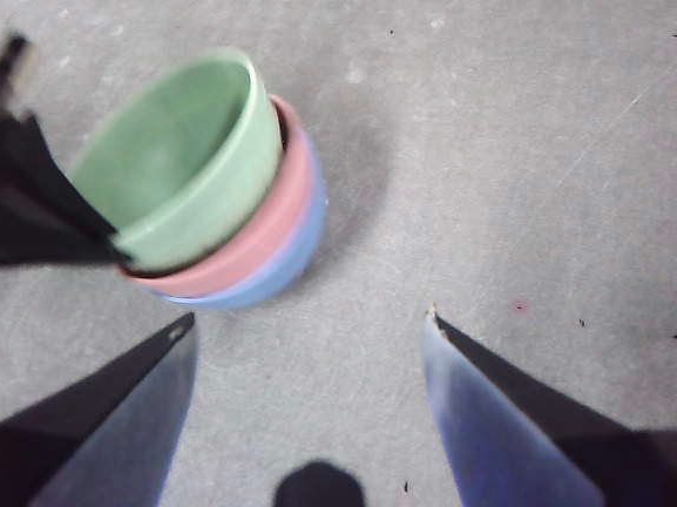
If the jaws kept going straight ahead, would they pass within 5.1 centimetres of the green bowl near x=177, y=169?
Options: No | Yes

No

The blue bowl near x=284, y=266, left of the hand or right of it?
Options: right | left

left

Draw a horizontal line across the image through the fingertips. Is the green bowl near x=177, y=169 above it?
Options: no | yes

yes

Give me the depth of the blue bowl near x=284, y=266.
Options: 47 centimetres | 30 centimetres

30 centimetres

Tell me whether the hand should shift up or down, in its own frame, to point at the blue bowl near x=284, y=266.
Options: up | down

down

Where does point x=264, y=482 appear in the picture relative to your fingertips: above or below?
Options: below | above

below

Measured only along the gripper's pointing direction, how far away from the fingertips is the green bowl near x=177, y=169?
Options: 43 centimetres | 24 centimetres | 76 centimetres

24 centimetres

